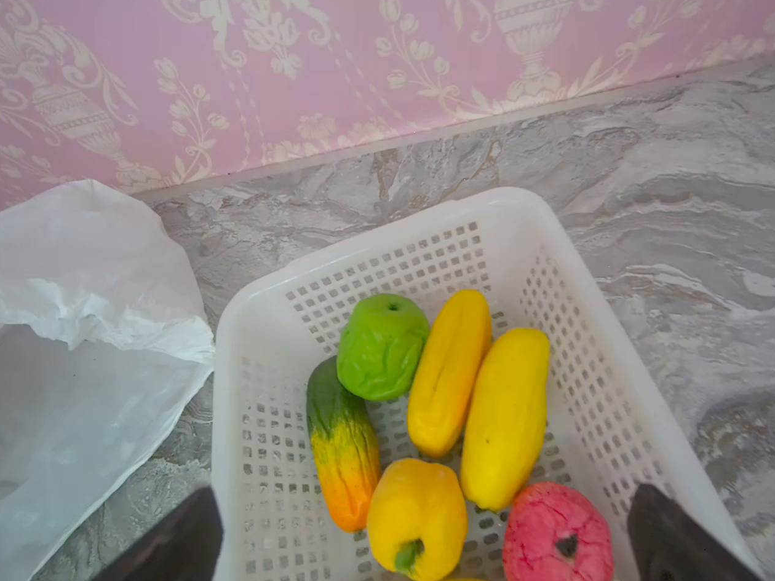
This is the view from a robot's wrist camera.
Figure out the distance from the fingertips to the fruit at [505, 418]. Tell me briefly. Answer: Something like 20.5 cm.
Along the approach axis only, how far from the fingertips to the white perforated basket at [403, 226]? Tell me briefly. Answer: It's 24.8 cm.
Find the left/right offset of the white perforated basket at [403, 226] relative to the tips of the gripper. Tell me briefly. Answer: It's 1.0 cm left.
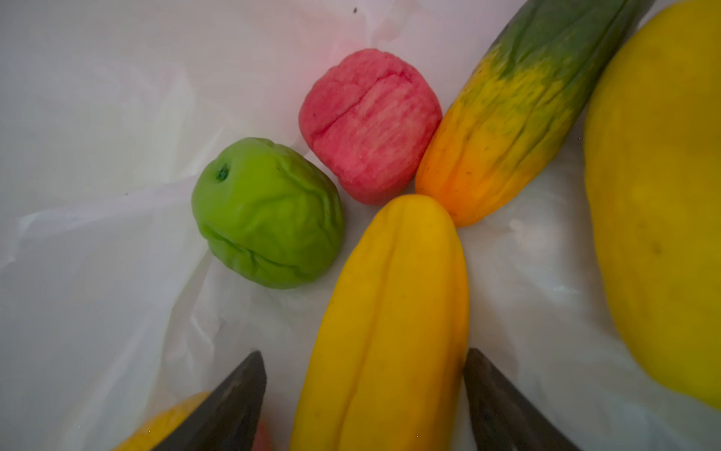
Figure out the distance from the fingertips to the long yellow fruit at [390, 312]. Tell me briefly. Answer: Something like 2.6 cm.
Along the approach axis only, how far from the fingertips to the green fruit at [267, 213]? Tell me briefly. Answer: It's 4.2 cm.
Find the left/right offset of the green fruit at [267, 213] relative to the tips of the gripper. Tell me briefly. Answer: It's 4.2 cm left.
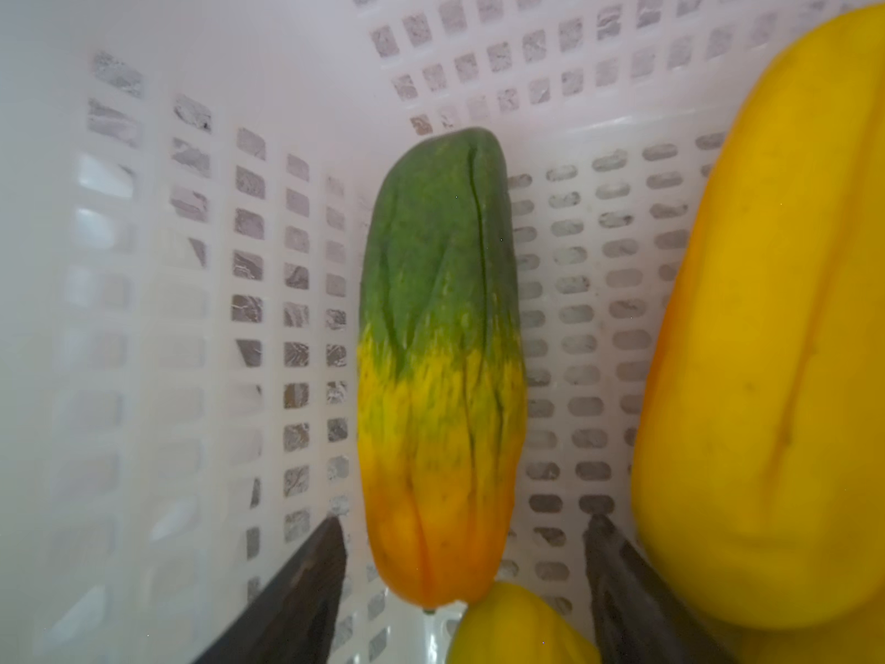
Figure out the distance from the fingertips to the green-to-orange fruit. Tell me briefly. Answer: Something like 4.6 cm.
